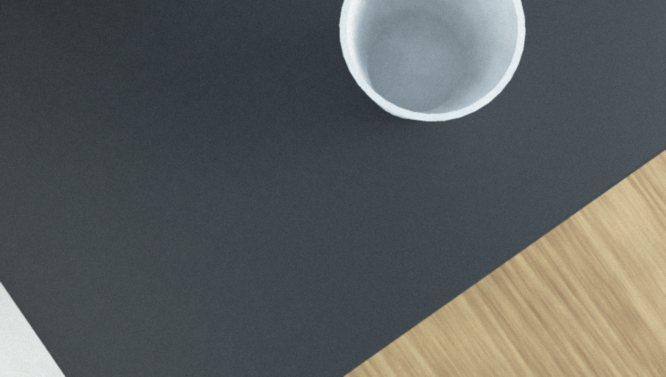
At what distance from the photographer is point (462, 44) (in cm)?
57.7

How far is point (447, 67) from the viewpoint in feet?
1.92

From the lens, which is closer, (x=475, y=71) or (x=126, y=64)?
(x=475, y=71)

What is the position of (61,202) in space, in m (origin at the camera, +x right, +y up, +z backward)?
(-0.143, -0.007, -0.585)

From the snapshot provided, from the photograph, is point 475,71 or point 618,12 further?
point 618,12

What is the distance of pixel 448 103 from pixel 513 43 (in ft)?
0.27

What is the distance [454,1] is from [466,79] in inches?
1.69

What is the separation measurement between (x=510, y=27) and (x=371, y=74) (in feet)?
0.35

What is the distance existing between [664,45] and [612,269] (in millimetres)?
705

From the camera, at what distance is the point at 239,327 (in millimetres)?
582

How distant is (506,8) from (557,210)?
13.5cm

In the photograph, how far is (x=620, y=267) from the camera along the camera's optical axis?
125.9 cm

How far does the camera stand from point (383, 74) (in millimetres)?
584

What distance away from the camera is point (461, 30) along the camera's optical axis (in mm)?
568

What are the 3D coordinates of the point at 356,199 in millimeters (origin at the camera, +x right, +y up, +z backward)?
(12, -6, -585)

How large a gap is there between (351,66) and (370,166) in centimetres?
11.3

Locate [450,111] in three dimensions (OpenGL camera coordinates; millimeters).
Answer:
(51, 33, -483)

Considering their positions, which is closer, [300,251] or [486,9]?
[486,9]

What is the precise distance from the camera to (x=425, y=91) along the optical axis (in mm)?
583

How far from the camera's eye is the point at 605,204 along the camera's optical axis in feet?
4.14

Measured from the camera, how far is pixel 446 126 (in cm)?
58.7
